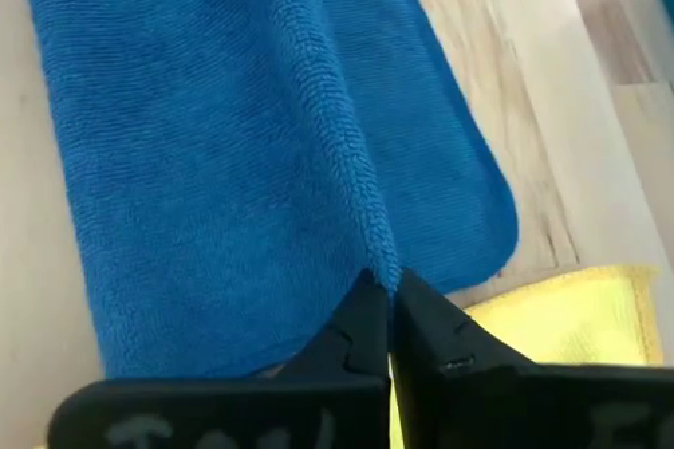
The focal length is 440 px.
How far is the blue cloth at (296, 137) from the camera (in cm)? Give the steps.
True size: about 15.0 cm
Edges: (68, 183), (464, 104)
Apparent size = sqrt((464 - 68)^2 + (183 - 104)^2) = 404 px
Depth = focal length * true size / apparent size = 440 * 15.0 / 404 = 16.3 cm
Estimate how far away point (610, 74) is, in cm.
20.7
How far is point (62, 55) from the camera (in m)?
0.148
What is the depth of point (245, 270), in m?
0.142
